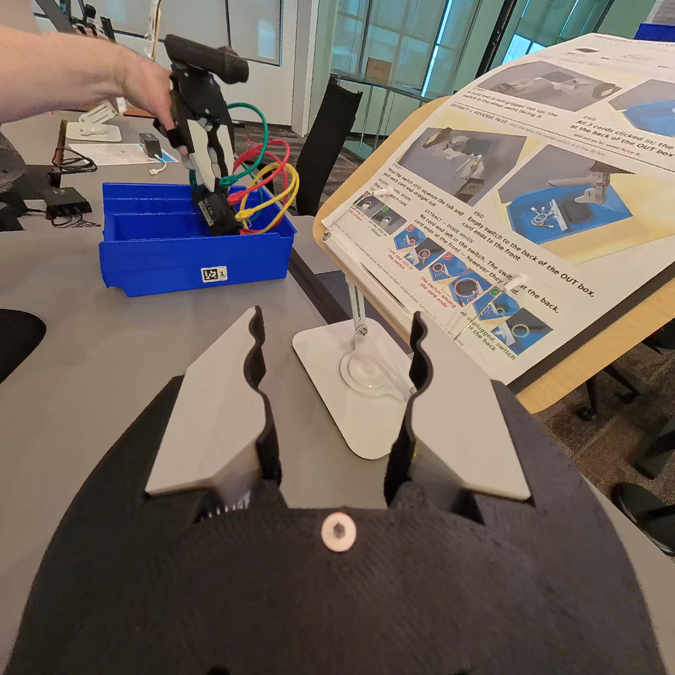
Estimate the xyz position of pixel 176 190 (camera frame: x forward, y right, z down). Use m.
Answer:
(0.546, -0.310, -0.283)

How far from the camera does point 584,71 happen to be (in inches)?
11.49

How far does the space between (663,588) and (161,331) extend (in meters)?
0.669

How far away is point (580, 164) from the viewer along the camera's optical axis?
23.8 cm

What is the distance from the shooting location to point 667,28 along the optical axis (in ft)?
2.847

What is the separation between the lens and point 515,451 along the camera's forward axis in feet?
0.223

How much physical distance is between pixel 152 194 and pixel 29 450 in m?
0.458

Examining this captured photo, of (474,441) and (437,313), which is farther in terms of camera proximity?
(437,313)

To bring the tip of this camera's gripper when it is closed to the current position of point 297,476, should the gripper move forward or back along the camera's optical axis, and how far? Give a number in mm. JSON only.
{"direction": "forward", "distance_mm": 158}

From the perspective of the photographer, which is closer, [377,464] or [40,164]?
[377,464]

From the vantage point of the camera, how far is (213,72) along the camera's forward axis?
36.8 centimetres

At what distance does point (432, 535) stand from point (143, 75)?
1.911 ft

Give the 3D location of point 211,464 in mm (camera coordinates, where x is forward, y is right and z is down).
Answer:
(64, -29, 29)

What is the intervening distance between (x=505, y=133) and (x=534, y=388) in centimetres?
25.5

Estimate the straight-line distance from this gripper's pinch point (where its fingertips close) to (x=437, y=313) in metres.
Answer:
0.132

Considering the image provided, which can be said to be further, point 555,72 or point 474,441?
point 555,72

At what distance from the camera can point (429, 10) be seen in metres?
4.440

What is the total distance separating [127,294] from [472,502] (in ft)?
1.760

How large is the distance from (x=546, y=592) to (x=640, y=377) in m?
2.510

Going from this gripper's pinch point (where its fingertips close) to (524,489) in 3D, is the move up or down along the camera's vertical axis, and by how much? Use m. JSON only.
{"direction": "down", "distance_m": 0.047}

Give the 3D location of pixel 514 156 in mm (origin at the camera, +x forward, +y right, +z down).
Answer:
(269, 168, -171)

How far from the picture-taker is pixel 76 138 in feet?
3.400

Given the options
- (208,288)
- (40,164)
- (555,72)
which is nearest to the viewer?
(555,72)

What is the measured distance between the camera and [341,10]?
3.949 m

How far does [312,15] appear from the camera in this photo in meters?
3.695

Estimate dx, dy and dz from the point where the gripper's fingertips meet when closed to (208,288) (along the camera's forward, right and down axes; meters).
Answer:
(0.351, -0.231, -0.072)

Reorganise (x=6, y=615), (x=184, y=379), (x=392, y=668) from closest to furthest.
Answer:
(x=392, y=668), (x=184, y=379), (x=6, y=615)
